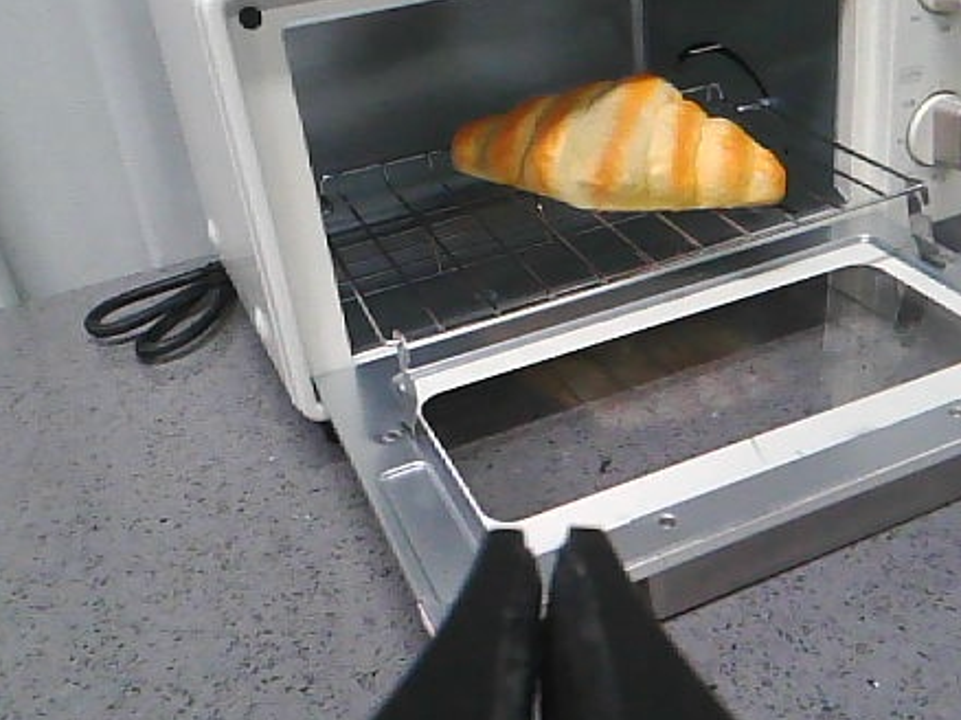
1. I need to center on the oven. Shift left or right?
A. right
B. left
A
2. What is the current distance between the fingertips and the bread?
A. 22.1 cm
B. 34.7 cm
C. 14.0 cm
D. 8.9 cm
B
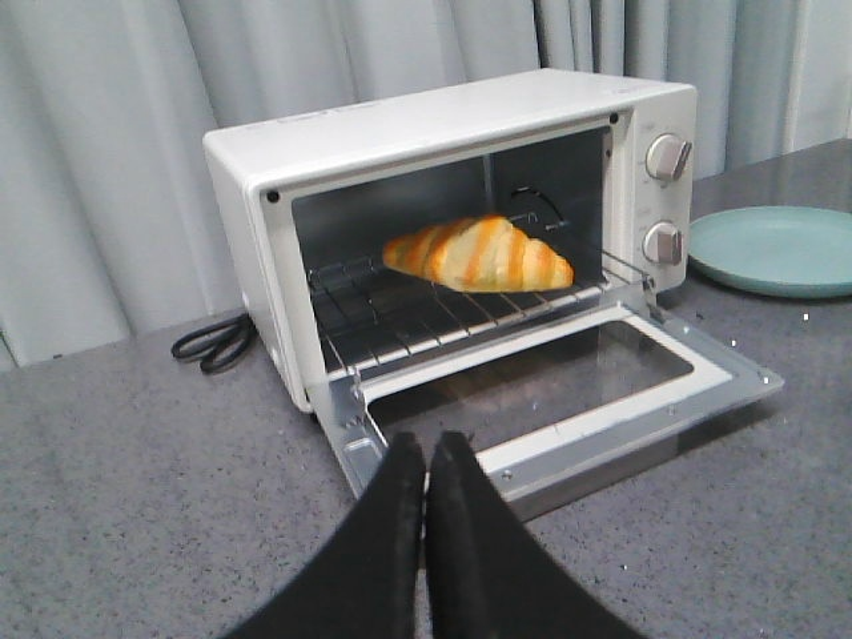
3. I need to center on the oven. Shift left or right?
A. left
B. right
B
4. What is the current distance between the fingertips and the golden striped bread?
A. 37.3 cm
B. 58.4 cm
A
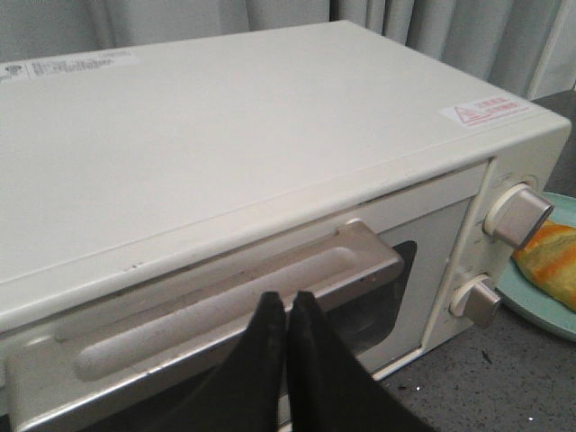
5. I need to center on the plate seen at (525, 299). Shift left or right?
A. right
B. left
A
6. What is the current distance between the fingertips and the golden striped bread?
A. 69.4 cm
B. 36.4 cm
B
